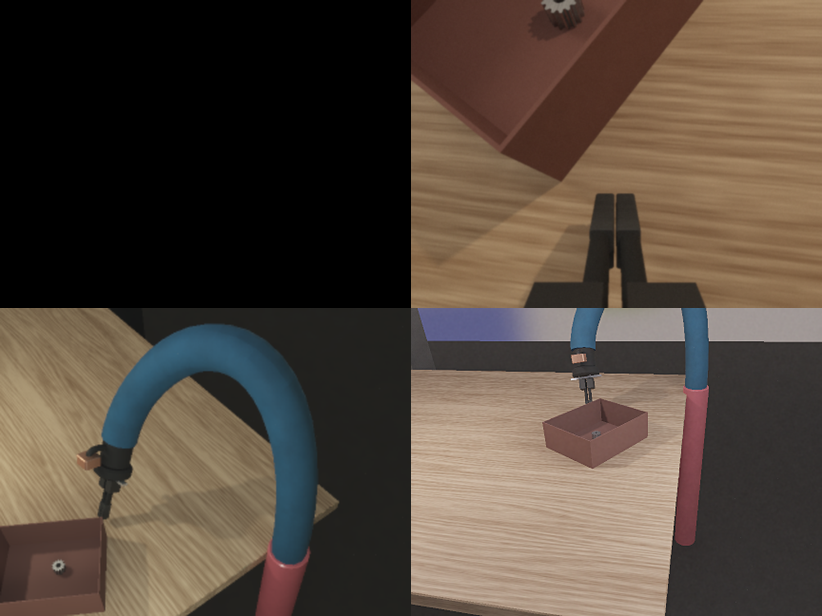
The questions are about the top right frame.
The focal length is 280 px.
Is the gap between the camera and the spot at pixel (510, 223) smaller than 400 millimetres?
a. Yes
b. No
a.
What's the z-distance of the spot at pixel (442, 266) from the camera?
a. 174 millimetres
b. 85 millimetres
a.
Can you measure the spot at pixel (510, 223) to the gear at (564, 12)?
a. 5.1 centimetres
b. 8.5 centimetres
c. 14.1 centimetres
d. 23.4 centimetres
c.
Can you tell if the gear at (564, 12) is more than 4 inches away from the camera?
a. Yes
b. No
a.
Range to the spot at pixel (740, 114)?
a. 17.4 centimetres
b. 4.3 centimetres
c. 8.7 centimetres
a.
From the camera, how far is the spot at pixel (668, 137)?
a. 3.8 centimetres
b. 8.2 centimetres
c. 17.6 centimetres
c.
